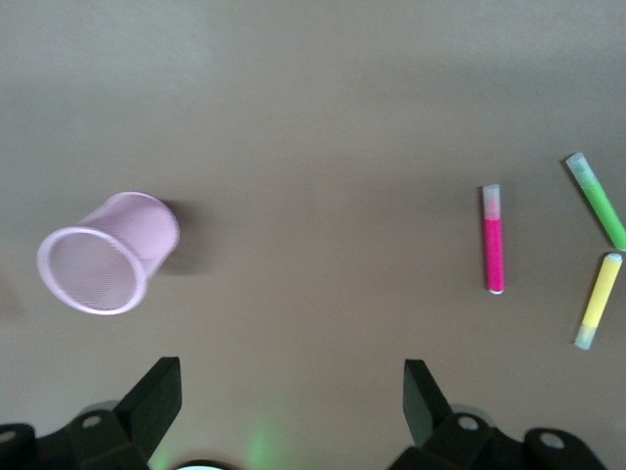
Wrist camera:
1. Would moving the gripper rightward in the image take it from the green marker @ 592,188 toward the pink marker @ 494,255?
no
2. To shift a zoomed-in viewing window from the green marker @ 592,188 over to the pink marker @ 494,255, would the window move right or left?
left
